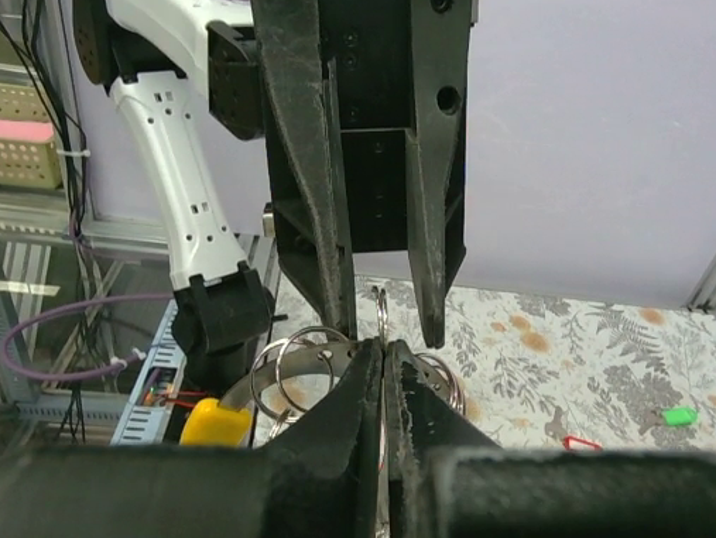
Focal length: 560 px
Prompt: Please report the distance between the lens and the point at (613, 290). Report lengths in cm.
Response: 92.5 cm

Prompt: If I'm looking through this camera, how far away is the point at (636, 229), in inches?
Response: 33.7 in

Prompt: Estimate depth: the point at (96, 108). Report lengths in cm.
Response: 74.7 cm

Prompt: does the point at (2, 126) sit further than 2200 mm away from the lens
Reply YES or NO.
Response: NO

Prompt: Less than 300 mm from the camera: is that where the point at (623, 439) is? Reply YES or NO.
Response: NO

